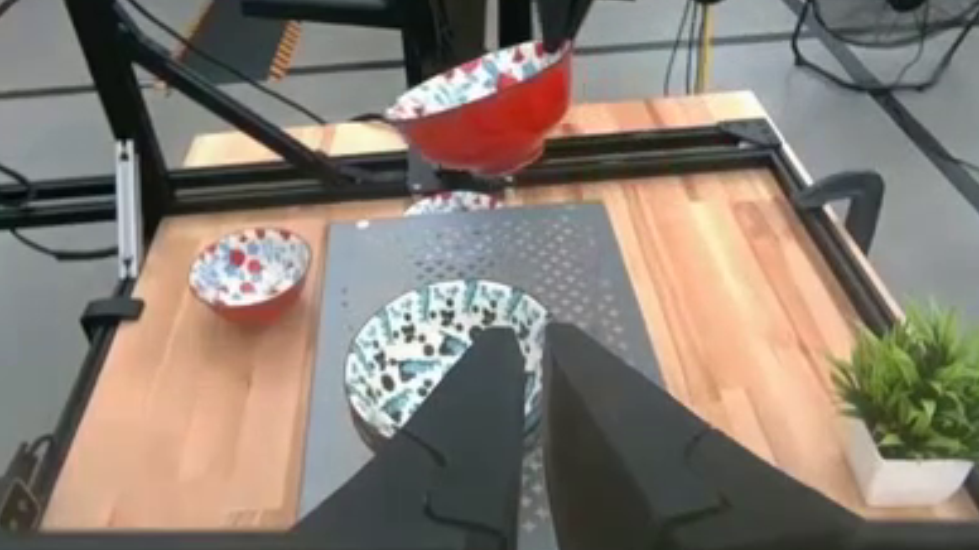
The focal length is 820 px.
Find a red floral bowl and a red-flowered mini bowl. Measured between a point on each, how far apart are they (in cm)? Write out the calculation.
Red floral bowl: at (475, 117), depth ≈ 51.1 cm
Red-flowered mini bowl: at (246, 278), depth ≈ 83.5 cm
Difference across the image ≈ 25.8 cm
Depth difference = 83.5 − 51.1 = 32.4 cm
Total distance = √(difference across the image² + depth difference²) = √(25.8² + 32.4²) = 41.4 cm
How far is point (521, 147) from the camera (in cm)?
53.0
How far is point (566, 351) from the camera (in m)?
0.098
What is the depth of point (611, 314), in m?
0.590
